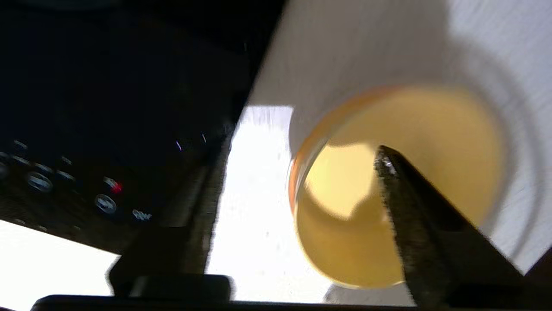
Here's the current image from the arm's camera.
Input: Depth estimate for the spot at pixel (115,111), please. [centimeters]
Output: 18.9
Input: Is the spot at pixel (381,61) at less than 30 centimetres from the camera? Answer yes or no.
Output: Yes
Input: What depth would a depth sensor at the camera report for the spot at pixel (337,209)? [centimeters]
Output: 20.1
